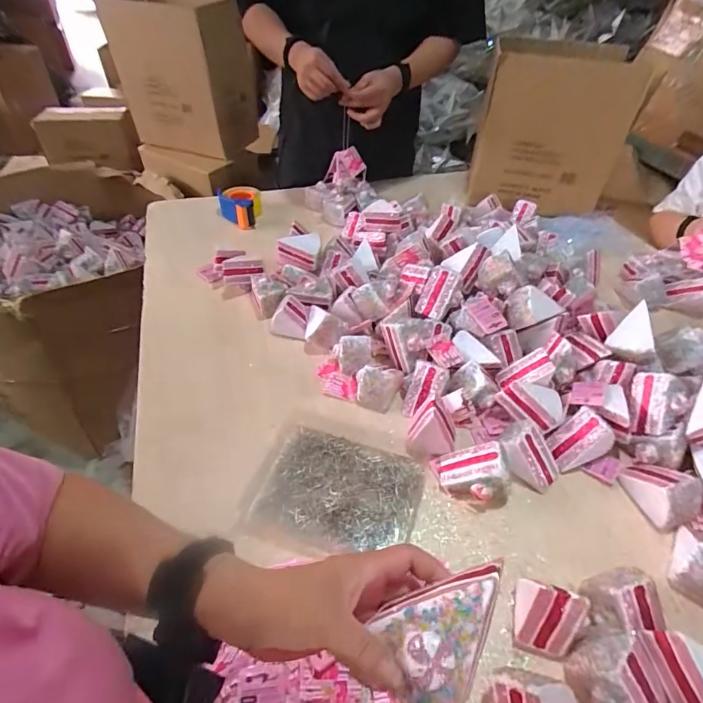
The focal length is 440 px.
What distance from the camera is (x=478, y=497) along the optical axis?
0.577 m

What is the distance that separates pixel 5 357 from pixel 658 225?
182.3cm

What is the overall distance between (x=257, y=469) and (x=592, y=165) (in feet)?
4.229

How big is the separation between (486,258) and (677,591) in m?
0.560

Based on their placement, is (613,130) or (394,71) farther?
(613,130)

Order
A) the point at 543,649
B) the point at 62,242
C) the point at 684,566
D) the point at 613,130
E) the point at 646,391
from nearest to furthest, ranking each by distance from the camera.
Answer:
the point at 543,649
the point at 684,566
the point at 646,391
the point at 613,130
the point at 62,242

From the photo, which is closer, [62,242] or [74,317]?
[74,317]

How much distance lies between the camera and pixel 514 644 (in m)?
0.473

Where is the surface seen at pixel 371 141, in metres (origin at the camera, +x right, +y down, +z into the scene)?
(0.059, -0.616, 1.283)

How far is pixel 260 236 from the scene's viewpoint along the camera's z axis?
3.717 feet

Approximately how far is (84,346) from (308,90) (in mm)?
873

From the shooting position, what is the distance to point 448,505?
1.931 feet

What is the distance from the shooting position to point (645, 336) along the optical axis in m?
0.668

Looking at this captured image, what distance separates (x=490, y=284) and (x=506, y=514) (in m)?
0.395

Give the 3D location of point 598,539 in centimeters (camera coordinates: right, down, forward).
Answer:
(32.1, 24.5, 56.6)

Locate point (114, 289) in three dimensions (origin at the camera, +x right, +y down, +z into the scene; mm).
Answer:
(-592, -155, 1094)

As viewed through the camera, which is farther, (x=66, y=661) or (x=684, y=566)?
(x=684, y=566)

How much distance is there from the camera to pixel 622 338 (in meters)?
0.683

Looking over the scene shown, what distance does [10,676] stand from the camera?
0.649 feet

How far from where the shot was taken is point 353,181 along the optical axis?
1154mm

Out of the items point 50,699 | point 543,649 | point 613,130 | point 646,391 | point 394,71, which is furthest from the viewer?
point 613,130

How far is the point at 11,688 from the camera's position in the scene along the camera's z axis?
19.6 cm

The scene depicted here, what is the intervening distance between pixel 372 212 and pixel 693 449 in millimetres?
746
